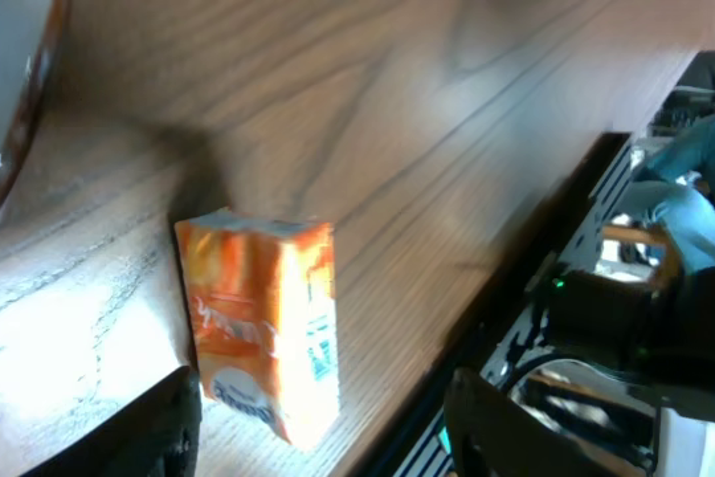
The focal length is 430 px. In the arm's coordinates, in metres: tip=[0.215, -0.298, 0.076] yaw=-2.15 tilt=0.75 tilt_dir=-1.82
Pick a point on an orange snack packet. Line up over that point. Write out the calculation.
Orange snack packet: pixel (256, 263)
Going straight down, the gripper lands at: (164, 289)
Error right in the picture: about 0.010 m
Error up in the picture: about 0.019 m
Picture right, in the arm's axes = (cos(yaw), sin(yaw)) = (cos(-2.15), sin(-2.15)) = (-0.547, -0.837)
Picture up, in the arm's axes = (-sin(yaw), cos(yaw)) = (0.837, -0.547)
Move = error right * picture right + error up * picture up = 0.010 * (-0.547, -0.837) + 0.019 * (0.837, -0.547) = (0.010, -0.019) m
Goal = tip + move = (0.215, -0.298) + (0.010, -0.019) = (0.225, -0.317) m
Length of the move = sqrt(0.010^2 + (-0.019)^2) = 0.021 m
Already lined up (within 0.02 m)? 0.021 >= 0.02, so no
